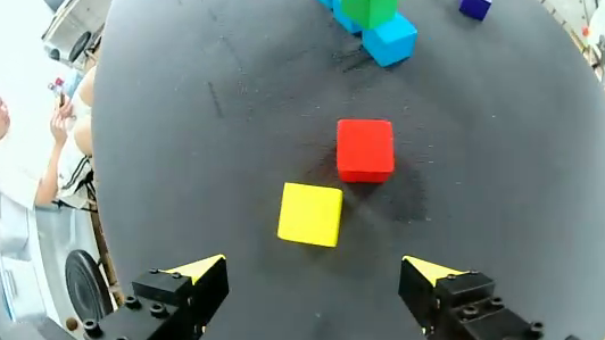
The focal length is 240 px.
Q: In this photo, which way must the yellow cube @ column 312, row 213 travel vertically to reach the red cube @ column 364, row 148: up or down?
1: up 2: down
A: 1
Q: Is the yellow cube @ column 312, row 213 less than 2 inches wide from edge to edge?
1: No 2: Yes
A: 2
